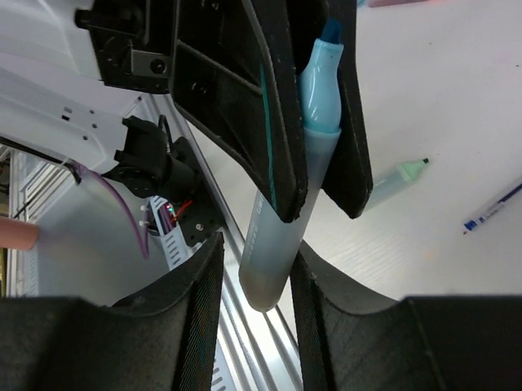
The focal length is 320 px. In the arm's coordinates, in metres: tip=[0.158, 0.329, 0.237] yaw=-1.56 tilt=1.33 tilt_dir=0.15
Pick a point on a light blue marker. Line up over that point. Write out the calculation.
Light blue marker: at (272, 242)
Going straight down, the gripper lands at: (370, 294)
Offset right in the picture ≈ 0.029 m, ignoring height (the point only appears left of the landing spot because of the viewpoint)
Offset up in the picture ≈ -0.014 m, ignoring height (the point only appears above the landing spot because of the viewpoint)
Picture right, in the arm's axes = (cos(yaw), sin(yaw)) = (cos(-1.56), sin(-1.56)) = (0.011, -1.000)
Picture up, in the arm's axes = (-sin(yaw), cos(yaw)) = (1.000, 0.011)
Move = offset right * picture right + offset up * picture up = 0.029 * (0.011, -1.000) + (-0.014) * (1.000, 0.011) = (-0.014, -0.029) m
Goal = tip + move = (0.158, 0.329) + (-0.014, -0.029) = (0.144, 0.300) m
Length of the move = sqrt((-0.014)^2 + (-0.029)^2) = 0.032 m
Lined up already (within 0.02 m)? 0.032 >= 0.02, so no
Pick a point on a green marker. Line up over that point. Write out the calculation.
Green marker: at (404, 174)
Going straight down, the gripper lands at: (370, 294)
Offset right in the picture ≈ 0.057 m
Offset up in the picture ≈ 0.119 m
Picture right, in the arm's axes = (cos(yaw), sin(yaw)) = (cos(-1.56), sin(-1.56)) = (0.011, -1.000)
Picture up, in the arm's axes = (-sin(yaw), cos(yaw)) = (1.000, 0.011)
Move = offset right * picture right + offset up * picture up = 0.057 * (0.011, -1.000) + 0.119 * (1.000, 0.011) = (0.120, -0.056) m
Goal = tip + move = (0.158, 0.329) + (0.120, -0.056) = (0.278, 0.273) m
Length of the move = sqrt(0.120^2 + (-0.056)^2) = 0.132 m
Lined up already (within 0.02 m)? 0.132 >= 0.02, so no
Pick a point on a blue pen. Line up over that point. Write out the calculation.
Blue pen: at (488, 212)
Going straight down, the gripper lands at: (370, 294)
Offset right in the picture ≈ 0.120 m
Offset up in the picture ≈ 0.064 m
Picture right, in the arm's axes = (cos(yaw), sin(yaw)) = (cos(-1.56), sin(-1.56)) = (0.011, -1.000)
Picture up, in the arm's axes = (-sin(yaw), cos(yaw)) = (1.000, 0.011)
Move = offset right * picture right + offset up * picture up = 0.120 * (0.011, -1.000) + 0.064 * (1.000, 0.011) = (0.065, -0.119) m
Goal = tip + move = (0.158, 0.329) + (0.065, -0.119) = (0.223, 0.210) m
Length of the move = sqrt(0.065^2 + (-0.119)^2) = 0.136 m
Lined up already (within 0.02 m)? 0.136 >= 0.02, so no
